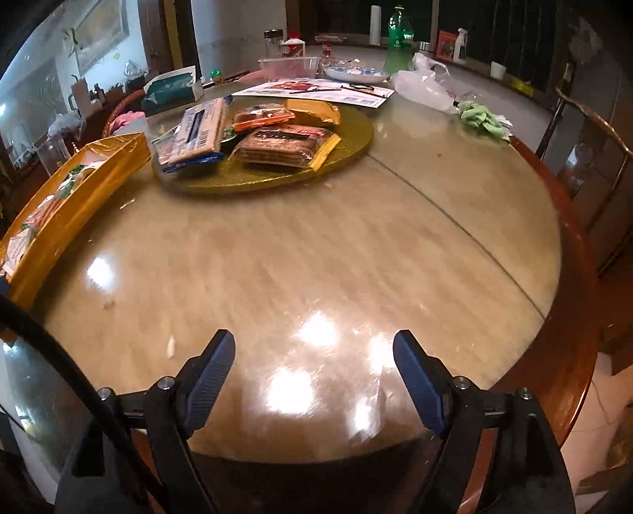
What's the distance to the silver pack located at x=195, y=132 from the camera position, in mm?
The silver pack located at x=195, y=132 sits about 220 mm away.
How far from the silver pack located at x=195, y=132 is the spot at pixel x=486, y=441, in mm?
It's about 372 mm.
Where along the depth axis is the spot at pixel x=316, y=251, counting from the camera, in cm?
I'd estimate 19.2 cm.
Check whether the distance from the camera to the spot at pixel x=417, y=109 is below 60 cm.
Yes.
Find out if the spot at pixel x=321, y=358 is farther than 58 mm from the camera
Yes.
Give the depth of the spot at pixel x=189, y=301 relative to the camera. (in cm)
I'd estimate 16.5 cm.
